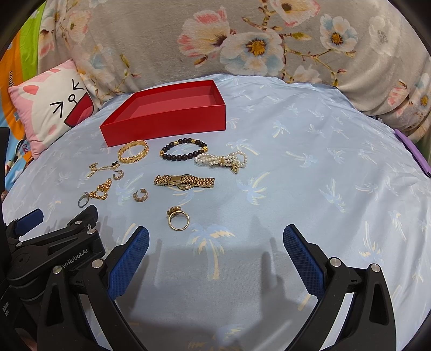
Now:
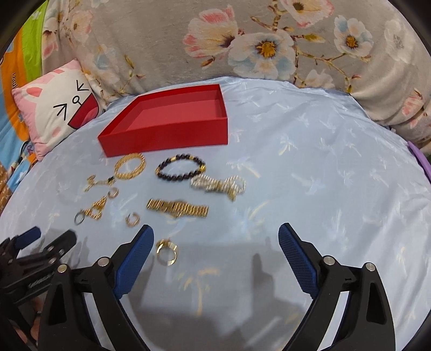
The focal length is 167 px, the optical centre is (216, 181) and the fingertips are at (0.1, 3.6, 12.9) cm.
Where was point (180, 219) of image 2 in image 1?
[189, 190]
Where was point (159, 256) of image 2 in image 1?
[170, 224]
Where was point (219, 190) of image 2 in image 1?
[222, 164]
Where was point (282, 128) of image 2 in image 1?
[274, 116]
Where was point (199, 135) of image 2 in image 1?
[199, 122]
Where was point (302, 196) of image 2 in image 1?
[298, 168]
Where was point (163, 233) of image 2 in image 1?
[173, 203]
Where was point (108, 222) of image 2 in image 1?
[115, 200]
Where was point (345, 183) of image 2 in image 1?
[336, 160]
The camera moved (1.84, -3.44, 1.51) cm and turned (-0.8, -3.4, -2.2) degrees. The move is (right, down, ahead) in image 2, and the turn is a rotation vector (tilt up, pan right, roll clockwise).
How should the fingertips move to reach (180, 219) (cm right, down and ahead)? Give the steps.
In image 1: (189, 190)
Lens distortion: small
Without the rotation = (189, 190) rotated by (0.8, 3.4, 2.2) degrees = (199, 187)
Shift in y = 187 - 219 = -32 px
Pixels from centre = 187 - 181 = 6 px
Depth = (focal length × move down - pixels from centre × move ahead) / shift = (167 × (-3.44) - 6 × 1.51) / (-32) = (-574.48 - 9.06) / (-32) = -583.54 / (-32) = 18.2 cm
Right of the camera = (x - centre x) × depth / focal length = (180 - 216) × 18.2 / 167 = -3.9 cm
Down from the camera = (y - centre y) × depth / focal length = (219 - 181) × 18.2 / 167 = 4.1 cm
From the fingertips = (right, down, depth) - fingertips = (-3.9, 4.1, 18.2) - (0.1, 3.6, 12.9) = (-4.0, 0.5, 5.3) cm
Between the fingers? no
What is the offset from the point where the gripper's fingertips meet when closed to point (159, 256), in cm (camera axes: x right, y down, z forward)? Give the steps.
In image 1: (170, 224)
Lens distortion: too large to triangulate
Depth ≈ 14.6 cm
Right of the camera ≈ -5.7 cm
Down from the camera ≈ 7.3 cm
From the fingertips = (right, down, depth) - fingertips = (-5.7, 7.3, 14.6) - (0.1, 3.6, 12.9) = (-5.8, 3.7, 1.7) cm
Between the fingers? no
